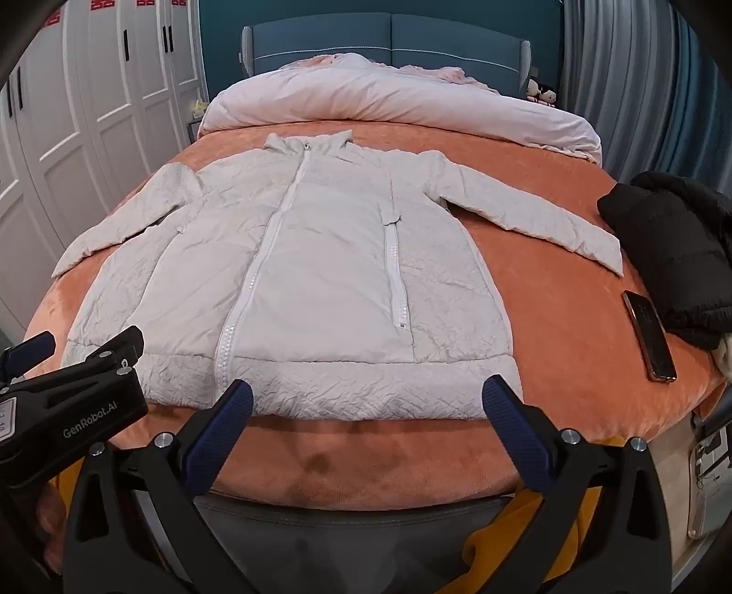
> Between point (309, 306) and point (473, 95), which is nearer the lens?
point (309, 306)
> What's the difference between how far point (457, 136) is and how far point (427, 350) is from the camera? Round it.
approximately 55 cm
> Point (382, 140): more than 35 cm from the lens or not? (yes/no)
yes
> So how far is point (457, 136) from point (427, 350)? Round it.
approximately 83 cm
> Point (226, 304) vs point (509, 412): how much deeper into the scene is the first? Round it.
approximately 16 cm
